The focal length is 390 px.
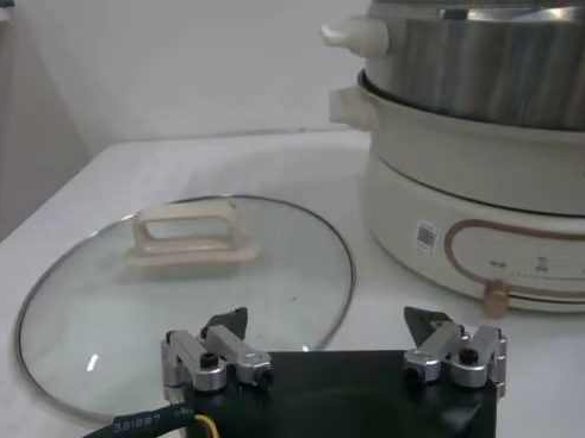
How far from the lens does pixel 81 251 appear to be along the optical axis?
40.6 cm

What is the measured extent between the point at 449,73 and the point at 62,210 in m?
0.47

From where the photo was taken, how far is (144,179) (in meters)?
0.55

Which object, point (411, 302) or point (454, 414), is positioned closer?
point (454, 414)

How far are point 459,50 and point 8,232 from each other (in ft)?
2.81

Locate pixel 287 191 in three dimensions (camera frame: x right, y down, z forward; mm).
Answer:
(-6, -35, 495)

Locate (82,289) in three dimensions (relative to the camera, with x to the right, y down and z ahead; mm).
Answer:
(-188, 64, 356)

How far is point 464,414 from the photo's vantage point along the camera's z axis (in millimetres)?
125

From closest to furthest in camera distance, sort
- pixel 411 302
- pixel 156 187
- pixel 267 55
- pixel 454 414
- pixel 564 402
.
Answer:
pixel 454 414 < pixel 564 402 < pixel 411 302 < pixel 156 187 < pixel 267 55

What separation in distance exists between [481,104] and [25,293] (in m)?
0.40

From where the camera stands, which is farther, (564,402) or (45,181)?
(45,181)

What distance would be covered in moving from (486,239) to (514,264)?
2.6 cm

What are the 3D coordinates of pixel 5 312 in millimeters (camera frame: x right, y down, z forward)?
(-245, 80, 339)

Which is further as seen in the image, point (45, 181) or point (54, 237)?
point (45, 181)

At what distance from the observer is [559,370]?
0.833 ft

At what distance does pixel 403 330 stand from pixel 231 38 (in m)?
0.51

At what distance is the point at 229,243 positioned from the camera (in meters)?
0.34

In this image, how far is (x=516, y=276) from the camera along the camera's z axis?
272mm

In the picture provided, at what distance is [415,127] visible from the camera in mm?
278

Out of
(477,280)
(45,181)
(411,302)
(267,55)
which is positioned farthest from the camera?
(45,181)

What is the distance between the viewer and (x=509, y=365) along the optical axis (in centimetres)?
25.9

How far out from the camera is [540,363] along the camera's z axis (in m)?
0.26

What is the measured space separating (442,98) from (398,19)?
63 mm
